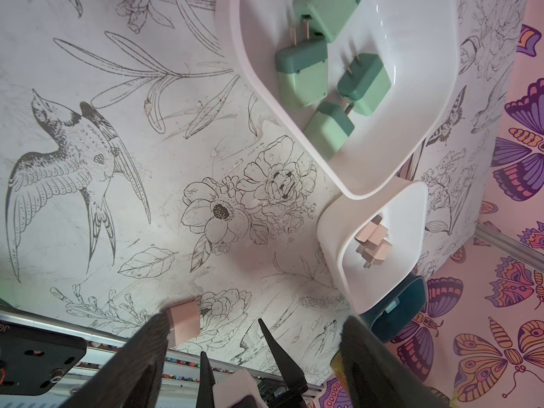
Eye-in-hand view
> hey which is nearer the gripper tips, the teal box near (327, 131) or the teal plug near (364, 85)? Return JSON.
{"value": "teal box"}
